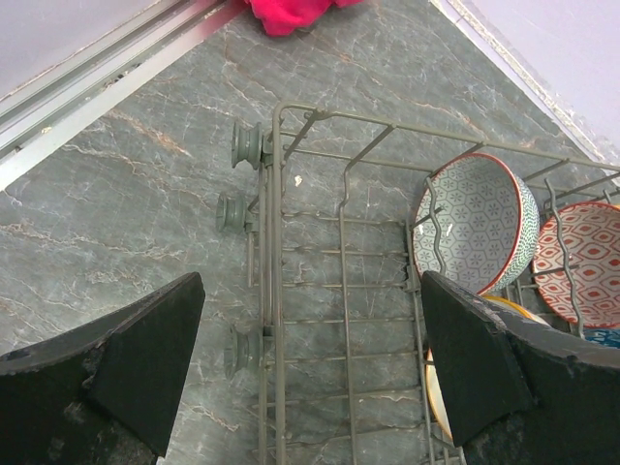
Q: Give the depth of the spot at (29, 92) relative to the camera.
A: ~12.4 inches.
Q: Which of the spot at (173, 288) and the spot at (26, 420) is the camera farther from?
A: The spot at (173, 288).
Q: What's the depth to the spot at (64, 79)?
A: ~12.9 inches.
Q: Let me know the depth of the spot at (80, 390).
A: ~3.1 inches.
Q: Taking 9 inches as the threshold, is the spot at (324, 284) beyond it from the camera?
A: Yes.
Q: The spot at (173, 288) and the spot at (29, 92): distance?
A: ~11.8 inches.
